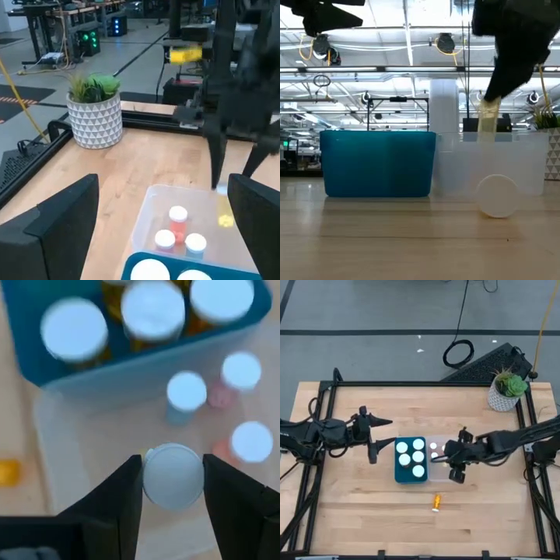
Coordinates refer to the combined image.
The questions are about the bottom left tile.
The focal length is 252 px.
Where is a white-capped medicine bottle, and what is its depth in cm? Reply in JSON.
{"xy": [172, 473], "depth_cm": 10.0}
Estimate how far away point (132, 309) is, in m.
0.173
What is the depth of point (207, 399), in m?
0.230
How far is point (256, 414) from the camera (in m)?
0.226
